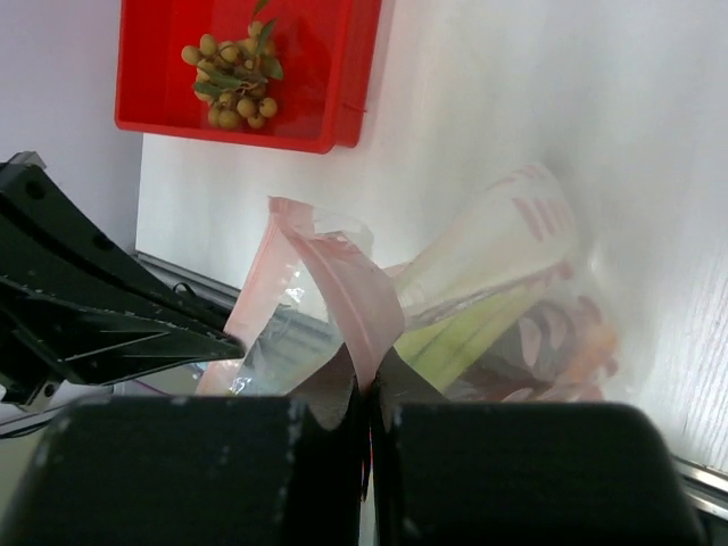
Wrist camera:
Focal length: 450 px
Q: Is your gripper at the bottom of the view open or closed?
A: Closed, pinching the plastic
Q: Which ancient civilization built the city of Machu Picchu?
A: The Inca civilization built Machu Picchu.
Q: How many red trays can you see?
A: I can see one red tray.
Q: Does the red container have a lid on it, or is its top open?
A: Its top is open, with no lid on it.
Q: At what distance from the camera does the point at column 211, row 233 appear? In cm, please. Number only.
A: 68.4
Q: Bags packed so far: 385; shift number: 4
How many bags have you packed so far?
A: 385 bags
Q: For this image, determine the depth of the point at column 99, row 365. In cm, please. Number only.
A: 21.5
